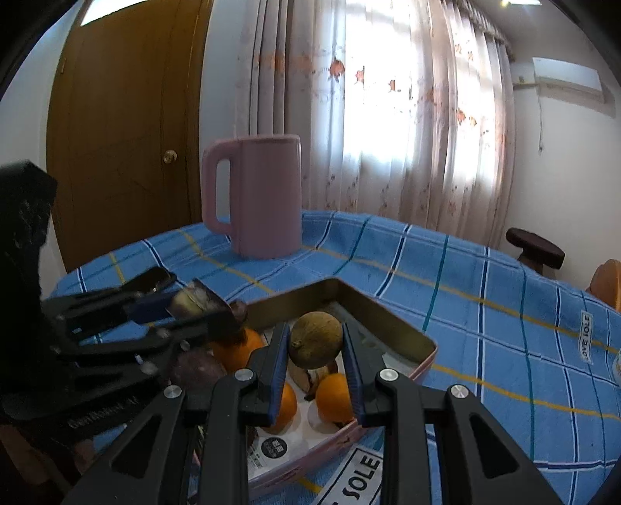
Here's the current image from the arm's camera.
### Of the spot at pixel (443, 237) and the round brown fruit @ (315, 340), which is a longer way from the camera? Format: JSON
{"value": "spot at pixel (443, 237)"}

### Of the spot at pixel (383, 103) and the spot at pixel (406, 292), which is a longer way from the camera? Format: JSON
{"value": "spot at pixel (383, 103)"}

### Of the spot at pixel (459, 164) and the spot at pixel (463, 420), which is a longer way from the camera? Format: JSON
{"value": "spot at pixel (459, 164)"}

### Of the spot at pixel (323, 346) and the spot at pixel (161, 244), which is a longer way from the camera? Format: JSON
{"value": "spot at pixel (161, 244)"}

